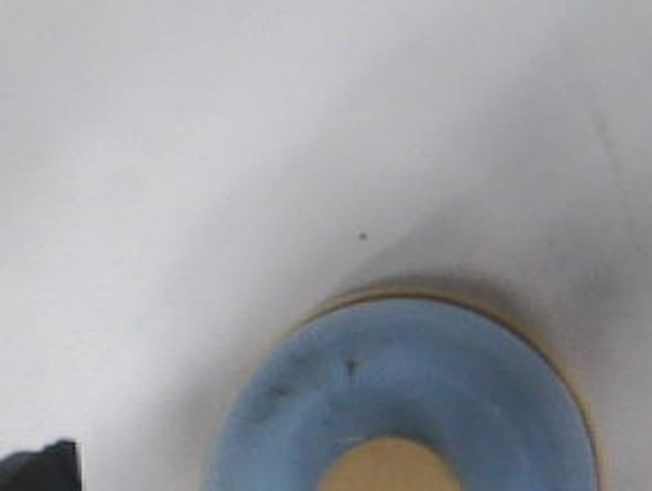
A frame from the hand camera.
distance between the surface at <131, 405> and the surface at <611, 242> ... 0.085 m.
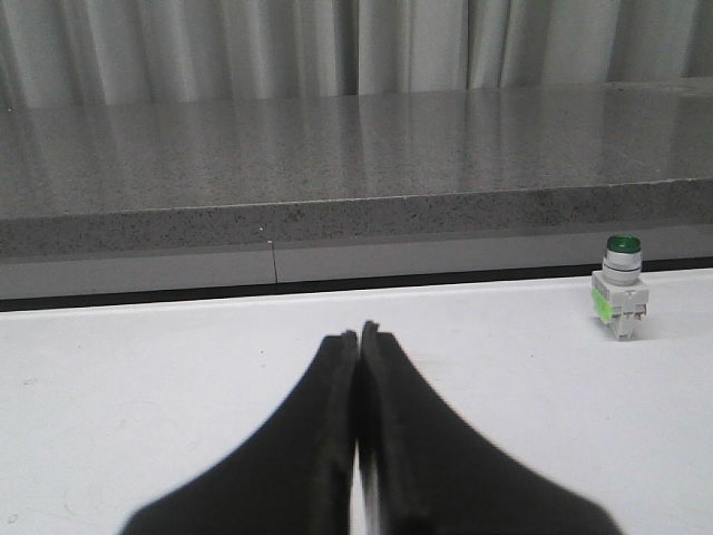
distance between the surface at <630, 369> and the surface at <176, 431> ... 0.330 m.
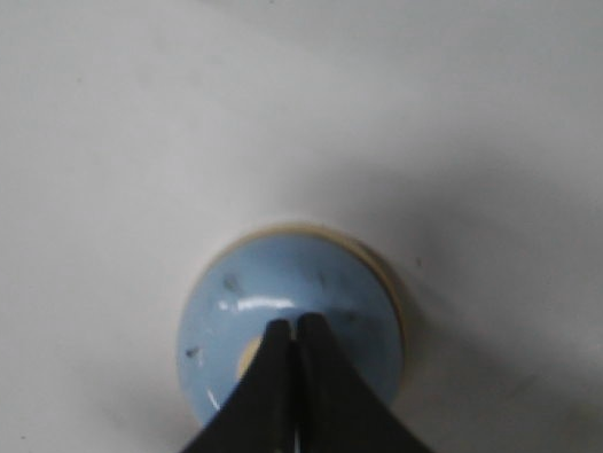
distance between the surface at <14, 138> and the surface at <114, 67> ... 0.038 m.
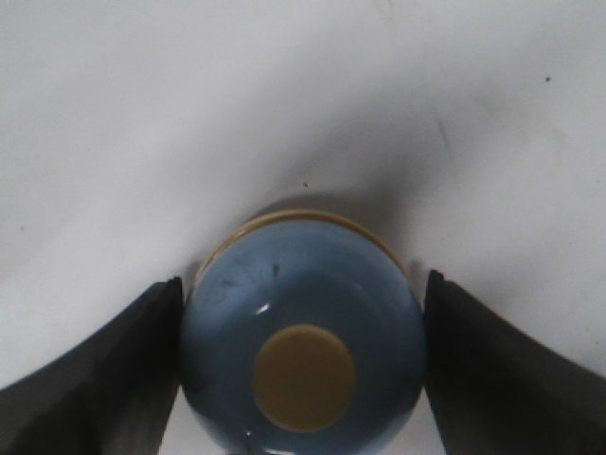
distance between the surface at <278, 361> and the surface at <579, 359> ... 0.093 m.
